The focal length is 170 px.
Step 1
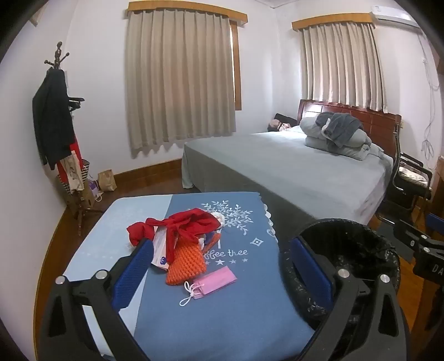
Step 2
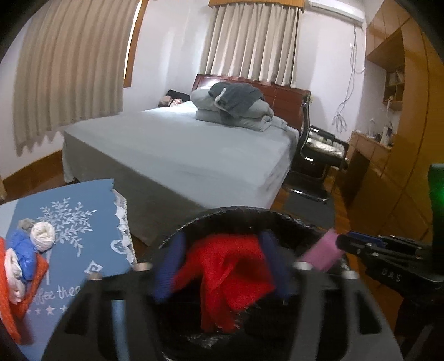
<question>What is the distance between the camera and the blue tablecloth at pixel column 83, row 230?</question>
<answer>22.6 centimeters</answer>
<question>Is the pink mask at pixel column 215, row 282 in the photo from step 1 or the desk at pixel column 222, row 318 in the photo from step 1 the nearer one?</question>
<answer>The desk</answer>
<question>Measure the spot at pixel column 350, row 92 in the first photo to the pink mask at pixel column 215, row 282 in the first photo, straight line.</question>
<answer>271.9 centimeters</answer>
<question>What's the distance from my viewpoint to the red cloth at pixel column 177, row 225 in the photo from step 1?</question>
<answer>32.3 centimeters</answer>
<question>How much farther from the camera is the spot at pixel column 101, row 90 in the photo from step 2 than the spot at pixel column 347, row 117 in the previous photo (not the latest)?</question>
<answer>27.9 centimeters</answer>
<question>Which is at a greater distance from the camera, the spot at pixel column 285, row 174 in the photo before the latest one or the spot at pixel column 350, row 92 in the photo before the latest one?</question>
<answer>The spot at pixel column 350, row 92 in the photo before the latest one</answer>
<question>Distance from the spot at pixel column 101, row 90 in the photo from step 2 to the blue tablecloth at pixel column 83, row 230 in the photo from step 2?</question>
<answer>213.8 centimeters</answer>
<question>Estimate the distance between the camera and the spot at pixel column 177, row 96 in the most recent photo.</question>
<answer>247.3 centimeters</answer>
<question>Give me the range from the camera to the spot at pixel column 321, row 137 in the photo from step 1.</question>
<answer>141.6 centimeters</answer>
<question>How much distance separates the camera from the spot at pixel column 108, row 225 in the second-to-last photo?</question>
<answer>47.6 centimeters</answer>
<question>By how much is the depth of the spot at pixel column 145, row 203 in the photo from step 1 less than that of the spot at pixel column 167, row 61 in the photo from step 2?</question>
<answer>158.6 centimeters</answer>
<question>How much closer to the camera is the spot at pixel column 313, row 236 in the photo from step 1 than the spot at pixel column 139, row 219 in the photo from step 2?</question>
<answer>26.9 centimeters</answer>
